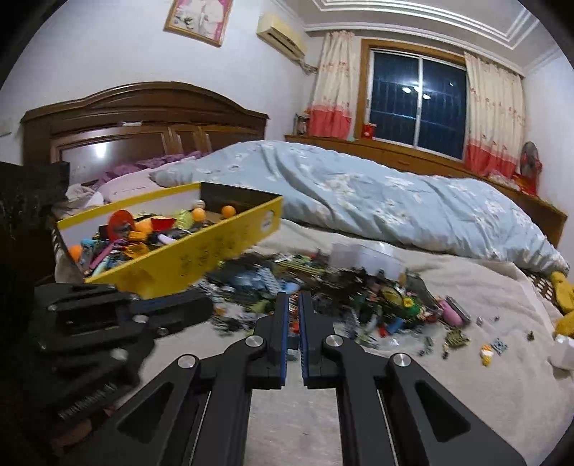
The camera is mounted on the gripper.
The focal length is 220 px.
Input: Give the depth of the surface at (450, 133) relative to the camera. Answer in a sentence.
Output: Looking through the camera, the surface at (450, 133) is about 200.2 cm away.
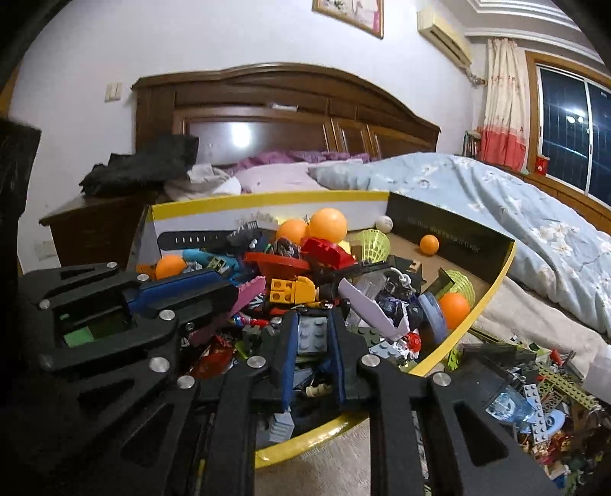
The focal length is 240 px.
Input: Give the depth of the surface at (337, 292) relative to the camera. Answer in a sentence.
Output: Looking through the camera, the surface at (337, 292) is about 15.4 cm away.
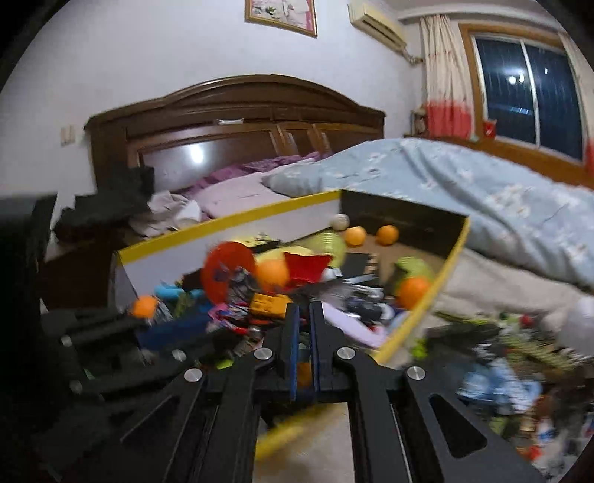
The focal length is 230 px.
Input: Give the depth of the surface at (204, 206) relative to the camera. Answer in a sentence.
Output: Looking through the camera, the surface at (204, 206) is about 68.3 cm away.
